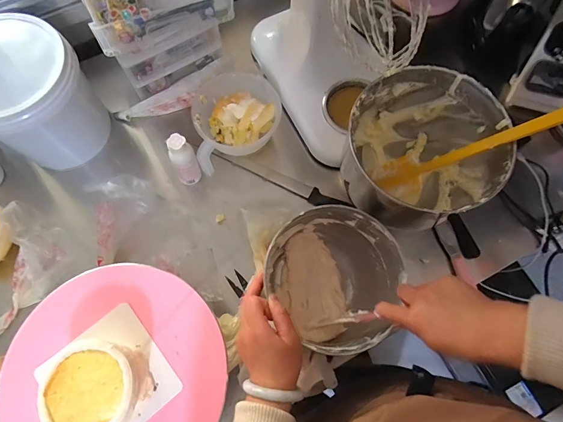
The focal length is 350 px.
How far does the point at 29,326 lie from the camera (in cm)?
46.3

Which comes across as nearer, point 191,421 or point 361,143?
point 191,421

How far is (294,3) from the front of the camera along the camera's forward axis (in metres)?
0.646

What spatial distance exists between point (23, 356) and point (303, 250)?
42.6 cm

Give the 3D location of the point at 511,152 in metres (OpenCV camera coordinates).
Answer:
(0.310, -0.079, 0.475)

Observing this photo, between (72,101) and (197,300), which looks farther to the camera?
(72,101)

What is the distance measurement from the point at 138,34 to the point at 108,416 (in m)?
0.479

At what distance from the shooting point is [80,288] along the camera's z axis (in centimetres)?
48.1

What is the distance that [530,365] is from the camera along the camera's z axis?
321mm

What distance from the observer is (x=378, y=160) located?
25.17 inches

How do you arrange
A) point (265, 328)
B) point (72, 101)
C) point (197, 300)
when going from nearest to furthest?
point (265, 328) < point (197, 300) < point (72, 101)

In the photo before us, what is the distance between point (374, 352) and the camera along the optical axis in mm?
1174

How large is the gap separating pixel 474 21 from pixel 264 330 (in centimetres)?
75.5

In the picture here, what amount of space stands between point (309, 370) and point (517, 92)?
26.08 inches

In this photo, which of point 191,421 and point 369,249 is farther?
point 369,249

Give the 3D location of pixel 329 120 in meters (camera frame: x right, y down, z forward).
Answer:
(0.093, -0.174, 0.676)

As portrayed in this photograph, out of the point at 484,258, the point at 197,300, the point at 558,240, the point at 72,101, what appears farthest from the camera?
the point at 484,258

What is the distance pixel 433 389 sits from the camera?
0.440 m

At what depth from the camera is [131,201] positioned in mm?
534

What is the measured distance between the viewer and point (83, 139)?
0.657 meters

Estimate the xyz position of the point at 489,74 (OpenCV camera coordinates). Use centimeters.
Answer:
(44.3, -29.0, 75.1)

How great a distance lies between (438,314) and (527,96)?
563 millimetres

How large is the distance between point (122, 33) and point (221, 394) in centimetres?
49.4
